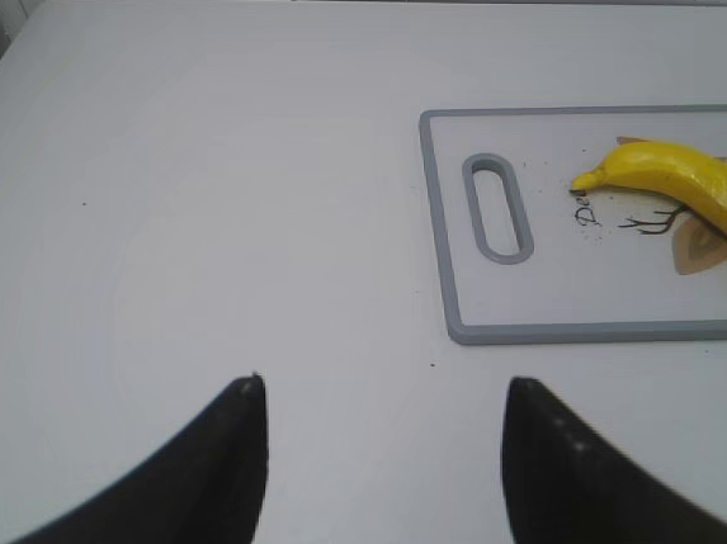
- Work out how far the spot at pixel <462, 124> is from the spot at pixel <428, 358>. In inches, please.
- About 8.9 in, straight-line.
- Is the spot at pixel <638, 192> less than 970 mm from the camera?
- yes
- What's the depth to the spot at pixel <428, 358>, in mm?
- Around 383 mm.
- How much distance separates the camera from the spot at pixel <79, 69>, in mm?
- Approximately 572 mm.
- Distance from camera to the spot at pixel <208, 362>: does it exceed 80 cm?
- no
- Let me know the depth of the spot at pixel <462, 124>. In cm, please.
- 51.9 cm.
